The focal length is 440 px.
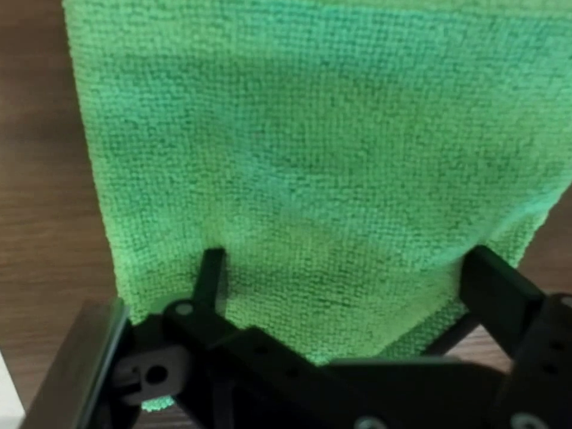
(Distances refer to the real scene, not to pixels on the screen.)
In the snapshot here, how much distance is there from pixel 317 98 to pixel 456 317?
100 mm

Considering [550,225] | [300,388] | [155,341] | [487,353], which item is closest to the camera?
[300,388]

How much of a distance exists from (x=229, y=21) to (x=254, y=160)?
1.58 inches

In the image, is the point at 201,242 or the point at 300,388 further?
the point at 201,242

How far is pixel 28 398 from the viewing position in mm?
184

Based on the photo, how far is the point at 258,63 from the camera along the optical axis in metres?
0.12

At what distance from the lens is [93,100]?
125mm

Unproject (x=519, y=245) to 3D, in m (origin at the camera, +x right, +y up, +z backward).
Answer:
(0.082, -0.011, -0.157)

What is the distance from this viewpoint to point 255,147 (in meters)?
0.13

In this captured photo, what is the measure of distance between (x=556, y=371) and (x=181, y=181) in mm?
108

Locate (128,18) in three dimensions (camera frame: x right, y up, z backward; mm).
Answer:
(-42, 52, -115)

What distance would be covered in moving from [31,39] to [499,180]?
5.85 inches

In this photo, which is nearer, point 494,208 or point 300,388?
point 300,388

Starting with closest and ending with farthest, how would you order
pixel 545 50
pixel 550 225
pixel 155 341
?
pixel 155 341, pixel 545 50, pixel 550 225

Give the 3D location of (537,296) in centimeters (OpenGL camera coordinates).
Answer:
(7.1, -2.3, -12.7)

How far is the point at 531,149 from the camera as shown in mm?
142

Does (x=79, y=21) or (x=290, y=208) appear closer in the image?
(x=79, y=21)

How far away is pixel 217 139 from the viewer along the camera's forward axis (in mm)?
133

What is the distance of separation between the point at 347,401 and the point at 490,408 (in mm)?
26

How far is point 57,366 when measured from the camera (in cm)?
9.0

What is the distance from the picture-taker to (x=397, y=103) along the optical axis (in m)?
0.13

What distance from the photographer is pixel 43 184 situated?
141mm

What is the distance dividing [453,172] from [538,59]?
39 mm
